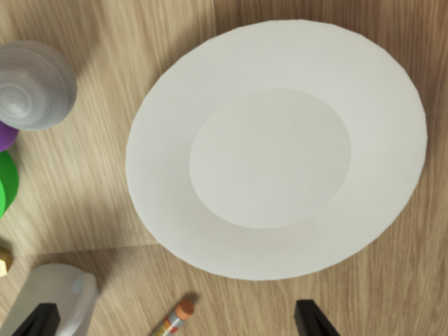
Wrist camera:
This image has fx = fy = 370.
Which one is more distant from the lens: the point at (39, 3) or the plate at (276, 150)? The plate at (276, 150)
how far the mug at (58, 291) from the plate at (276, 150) 21.6 centimetres
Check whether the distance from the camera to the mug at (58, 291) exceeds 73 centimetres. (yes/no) No
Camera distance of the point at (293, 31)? 22.1 centimetres
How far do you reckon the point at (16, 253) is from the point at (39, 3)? 21.7 centimetres
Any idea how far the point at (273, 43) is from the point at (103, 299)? 28.5 centimetres
